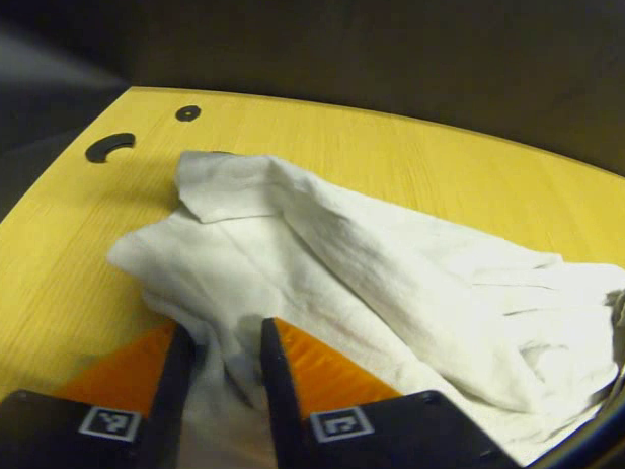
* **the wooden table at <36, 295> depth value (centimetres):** 12.8
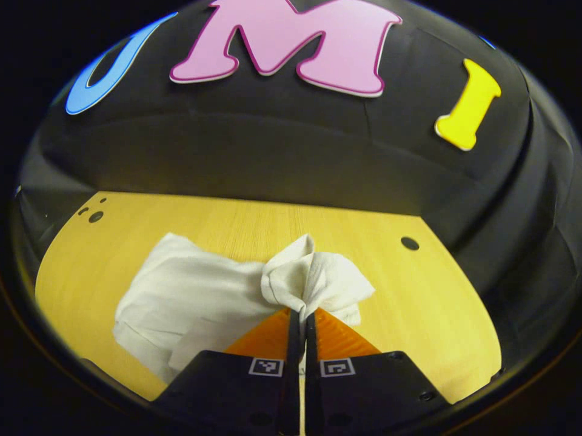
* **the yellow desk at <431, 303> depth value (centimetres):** 25.8
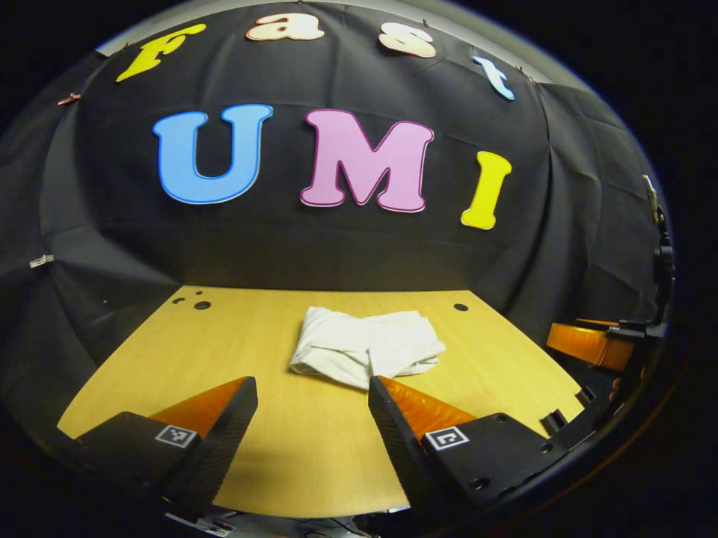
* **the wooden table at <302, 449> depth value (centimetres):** 25.8
